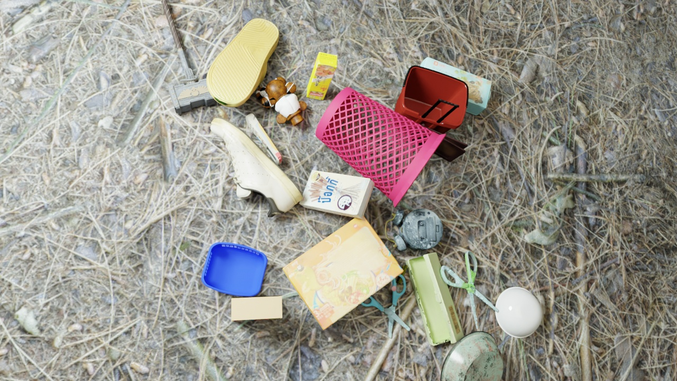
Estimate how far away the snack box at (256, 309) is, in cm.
91.3
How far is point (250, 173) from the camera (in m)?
0.954
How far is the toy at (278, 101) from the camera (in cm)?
105.6
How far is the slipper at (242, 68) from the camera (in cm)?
104.9
